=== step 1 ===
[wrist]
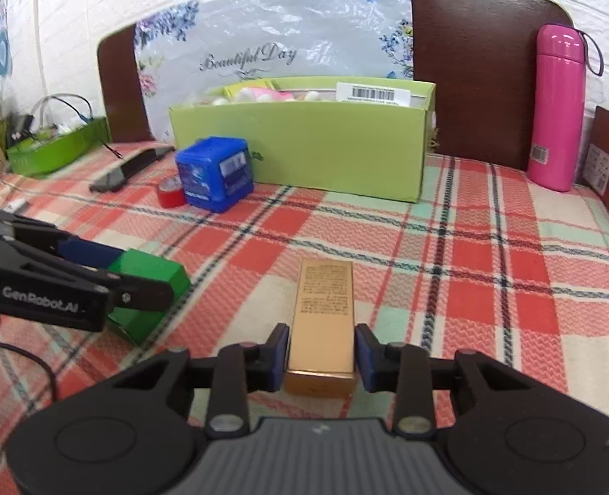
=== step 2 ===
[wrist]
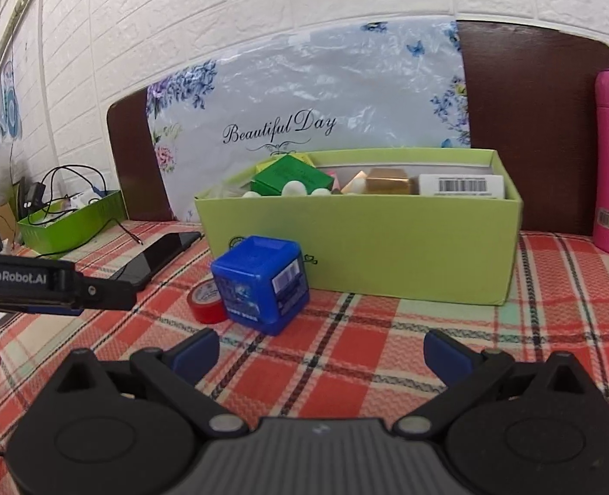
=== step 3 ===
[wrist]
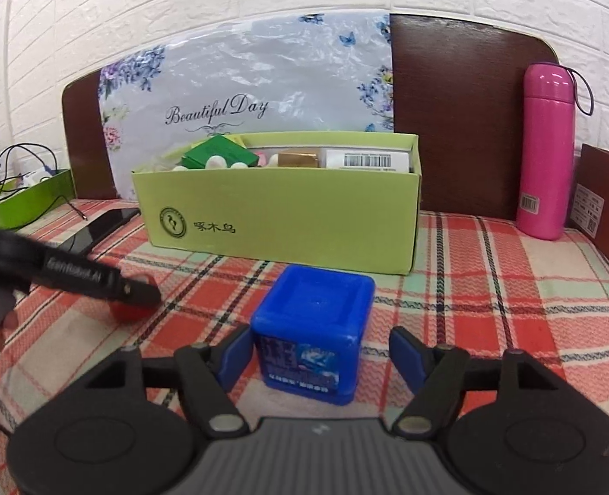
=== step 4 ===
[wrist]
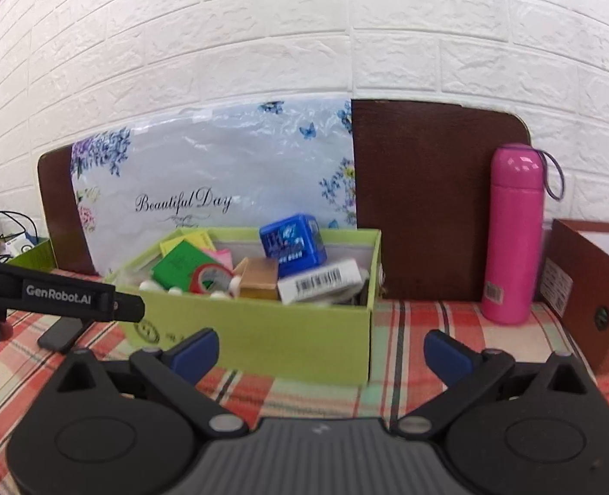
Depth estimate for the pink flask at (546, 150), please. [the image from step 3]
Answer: 25.8 cm or so.
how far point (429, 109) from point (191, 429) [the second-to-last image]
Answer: Around 37.9 cm, point to point.
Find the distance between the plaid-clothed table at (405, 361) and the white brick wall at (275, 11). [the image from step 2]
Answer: My estimate is 43.5 cm.
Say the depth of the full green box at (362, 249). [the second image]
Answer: Its depth is about 24.2 cm.
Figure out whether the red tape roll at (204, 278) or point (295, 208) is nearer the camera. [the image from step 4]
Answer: It's the red tape roll at (204, 278).
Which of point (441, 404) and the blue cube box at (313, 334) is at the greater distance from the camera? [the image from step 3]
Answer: The blue cube box at (313, 334), it's more distant.
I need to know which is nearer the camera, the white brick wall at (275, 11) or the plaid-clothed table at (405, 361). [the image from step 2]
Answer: It's the plaid-clothed table.
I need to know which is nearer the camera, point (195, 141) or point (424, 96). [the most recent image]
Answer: Point (424, 96) is in front.
